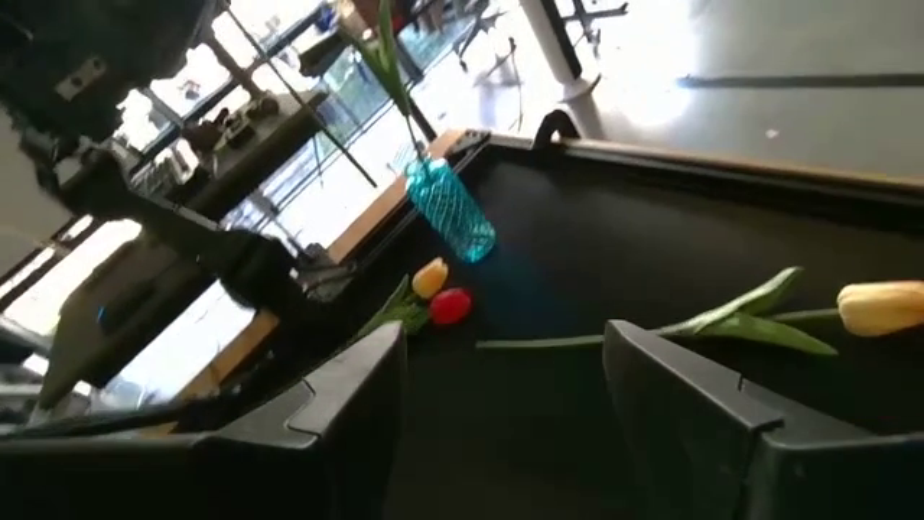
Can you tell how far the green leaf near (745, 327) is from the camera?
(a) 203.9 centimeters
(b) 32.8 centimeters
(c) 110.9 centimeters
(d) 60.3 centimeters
b
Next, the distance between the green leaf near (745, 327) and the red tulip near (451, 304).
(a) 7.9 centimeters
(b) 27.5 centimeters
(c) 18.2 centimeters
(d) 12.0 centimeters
b
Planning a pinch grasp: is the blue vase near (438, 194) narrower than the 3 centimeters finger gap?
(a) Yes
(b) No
b
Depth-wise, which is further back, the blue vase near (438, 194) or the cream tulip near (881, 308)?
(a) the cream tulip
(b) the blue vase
b
